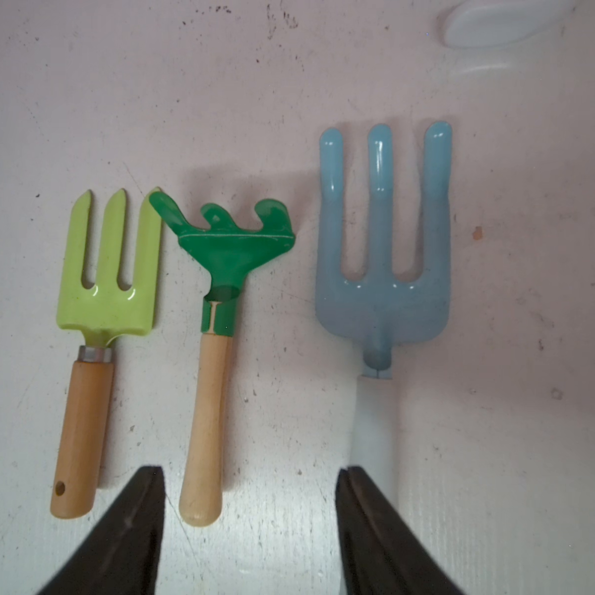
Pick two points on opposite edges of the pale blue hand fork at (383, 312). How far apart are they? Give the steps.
True span ≈ 6.3 cm
Edges: (316, 312), (447, 313)
Span in pixels = sqrt((447 - 316)^2 + (313 - 312)^2) = 131 px
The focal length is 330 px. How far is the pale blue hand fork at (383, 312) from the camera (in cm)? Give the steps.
Distance = focal length * true span / span in pixels = 330 * 6.3 / 131 = 15.9 cm
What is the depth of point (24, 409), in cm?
22.5
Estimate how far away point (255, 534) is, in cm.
18.1
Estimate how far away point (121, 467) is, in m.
0.204
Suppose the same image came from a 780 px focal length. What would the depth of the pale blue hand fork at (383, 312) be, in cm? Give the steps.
Distance = focal length * true span / span in pixels = 780 * 6.3 / 131 = 37.5 cm
